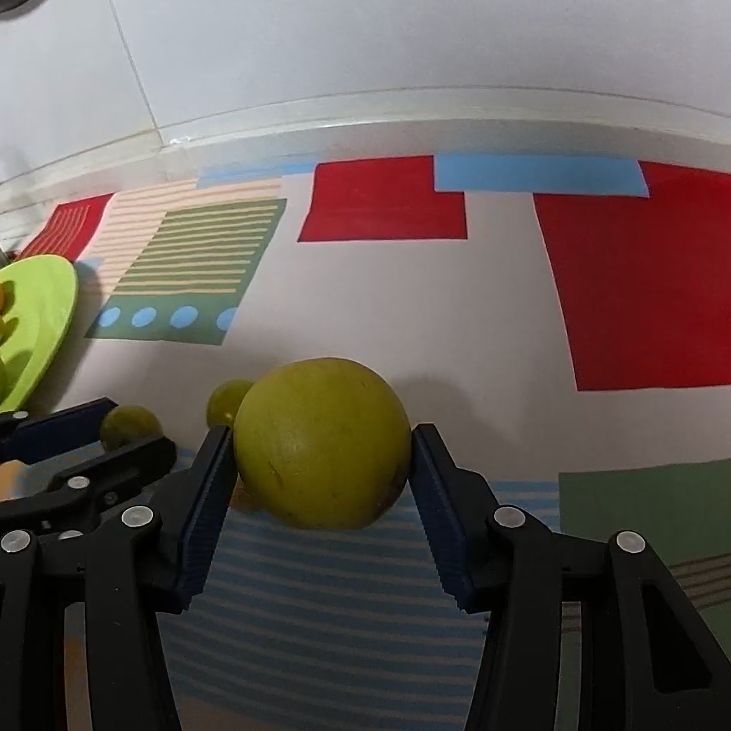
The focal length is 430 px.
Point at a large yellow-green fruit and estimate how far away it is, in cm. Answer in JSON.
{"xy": [321, 431], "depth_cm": 9.8}
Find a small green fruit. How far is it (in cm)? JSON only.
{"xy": [126, 424], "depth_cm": 16.3}
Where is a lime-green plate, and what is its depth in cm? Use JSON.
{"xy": [41, 285], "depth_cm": 28.7}
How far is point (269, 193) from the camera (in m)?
0.31
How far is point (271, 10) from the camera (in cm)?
25.2
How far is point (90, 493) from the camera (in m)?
0.11
